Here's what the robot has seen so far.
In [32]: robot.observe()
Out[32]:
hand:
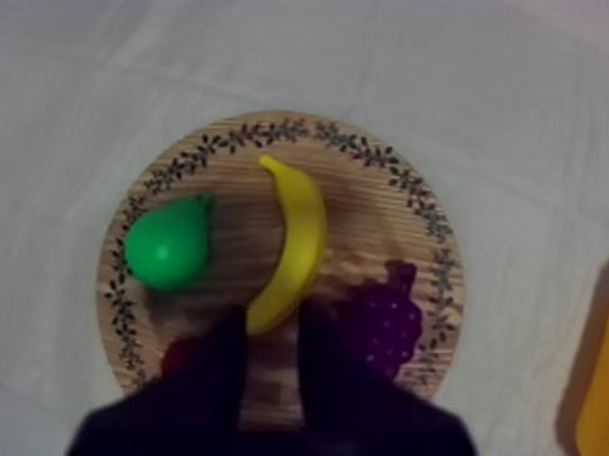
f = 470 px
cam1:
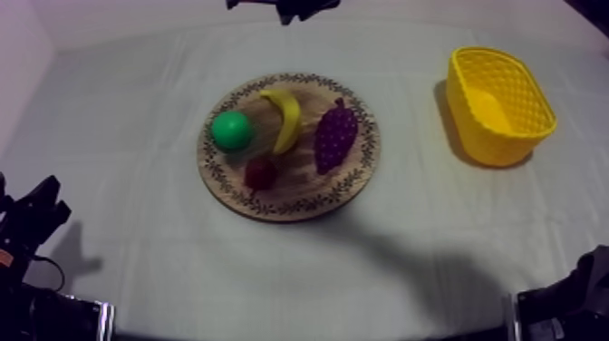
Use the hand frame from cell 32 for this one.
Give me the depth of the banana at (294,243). 35.6 centimetres
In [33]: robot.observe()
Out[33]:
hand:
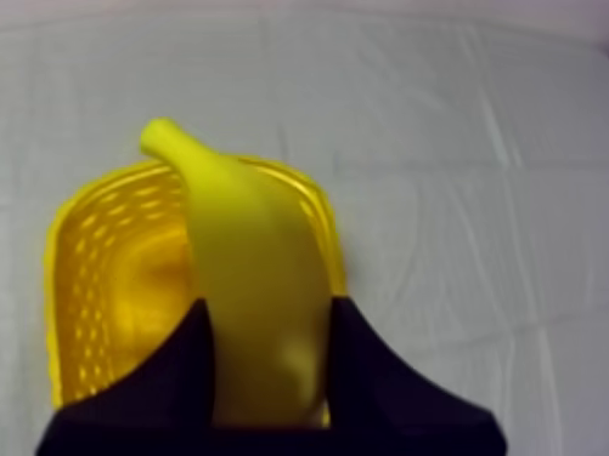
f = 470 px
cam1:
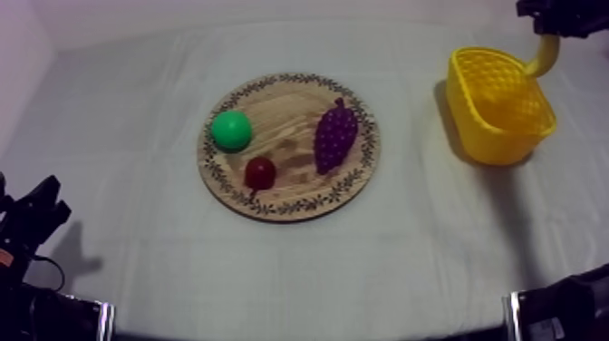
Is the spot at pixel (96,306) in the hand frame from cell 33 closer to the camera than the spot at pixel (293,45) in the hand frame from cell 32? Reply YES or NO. YES
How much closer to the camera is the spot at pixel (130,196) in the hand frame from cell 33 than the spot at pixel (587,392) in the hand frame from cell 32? 6.9 centimetres
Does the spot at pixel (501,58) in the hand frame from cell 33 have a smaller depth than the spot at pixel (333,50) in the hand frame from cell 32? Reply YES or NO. NO
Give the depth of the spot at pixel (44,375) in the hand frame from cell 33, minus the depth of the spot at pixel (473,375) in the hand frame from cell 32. -5.7 centimetres
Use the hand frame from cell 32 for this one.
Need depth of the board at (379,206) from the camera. 38.9 centimetres
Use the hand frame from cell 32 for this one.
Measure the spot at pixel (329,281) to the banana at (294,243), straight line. 5.1 centimetres
